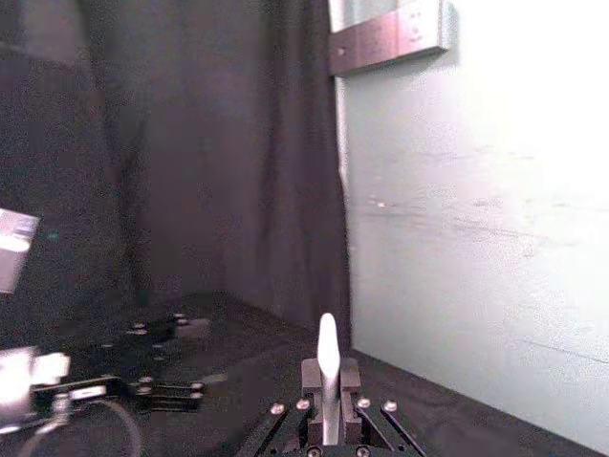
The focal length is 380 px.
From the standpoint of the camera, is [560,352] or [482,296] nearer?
[560,352]

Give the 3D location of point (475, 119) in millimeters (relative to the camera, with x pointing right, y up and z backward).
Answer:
(309, 197, -676)

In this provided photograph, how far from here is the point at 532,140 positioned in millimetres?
619

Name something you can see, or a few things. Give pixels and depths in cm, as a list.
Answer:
- handle (328,355): 14.9 cm

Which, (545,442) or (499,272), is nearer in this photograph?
(545,442)

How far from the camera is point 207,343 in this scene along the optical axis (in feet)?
2.018

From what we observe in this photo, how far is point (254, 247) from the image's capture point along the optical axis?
2.909 feet

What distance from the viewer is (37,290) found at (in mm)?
678

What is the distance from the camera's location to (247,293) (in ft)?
2.955

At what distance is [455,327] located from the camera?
2.529 ft

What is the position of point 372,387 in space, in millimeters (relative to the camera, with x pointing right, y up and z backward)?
(86, -202, -475)

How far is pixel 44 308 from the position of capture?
69.0cm

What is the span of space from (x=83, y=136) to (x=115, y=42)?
0.179 m

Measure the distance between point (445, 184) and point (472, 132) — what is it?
10.8 cm

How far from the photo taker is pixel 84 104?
665mm

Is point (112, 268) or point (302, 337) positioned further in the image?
point (112, 268)

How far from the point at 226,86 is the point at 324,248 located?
42.2 centimetres

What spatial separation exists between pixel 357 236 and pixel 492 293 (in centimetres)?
32.8
